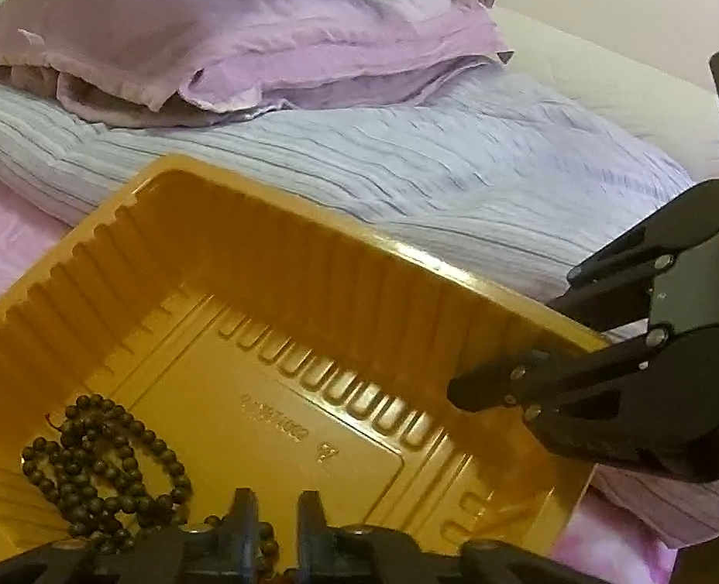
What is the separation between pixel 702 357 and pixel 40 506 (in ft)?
0.89

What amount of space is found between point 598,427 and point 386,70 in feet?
2.10

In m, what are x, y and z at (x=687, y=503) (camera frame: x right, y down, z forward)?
(0.189, 0.110, 0.271)

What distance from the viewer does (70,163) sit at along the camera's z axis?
0.44 m

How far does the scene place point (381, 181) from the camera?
1.266 ft

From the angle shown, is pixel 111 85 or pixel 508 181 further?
pixel 111 85

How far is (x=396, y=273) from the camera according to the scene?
254 mm

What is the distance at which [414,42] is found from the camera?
0.75 m

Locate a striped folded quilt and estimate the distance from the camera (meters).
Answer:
(373, 180), 0.384 meters

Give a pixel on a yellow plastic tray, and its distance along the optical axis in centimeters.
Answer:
(157, 304), 31.9 centimeters

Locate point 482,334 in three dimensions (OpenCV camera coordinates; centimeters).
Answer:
(5.2, 1.7, 24.1)

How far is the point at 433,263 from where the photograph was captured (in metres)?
0.24

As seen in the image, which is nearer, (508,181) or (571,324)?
(571,324)

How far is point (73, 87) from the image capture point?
51.9 centimetres

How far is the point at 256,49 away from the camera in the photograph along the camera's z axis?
47.1 centimetres

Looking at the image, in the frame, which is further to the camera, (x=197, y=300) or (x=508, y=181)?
(x=508, y=181)

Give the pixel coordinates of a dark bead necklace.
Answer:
(111, 472)

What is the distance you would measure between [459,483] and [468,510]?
0.044ft

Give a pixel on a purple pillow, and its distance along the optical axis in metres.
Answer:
[218,42], 0.440 metres

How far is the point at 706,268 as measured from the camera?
0.17 meters

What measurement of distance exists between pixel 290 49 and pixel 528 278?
0.35 m
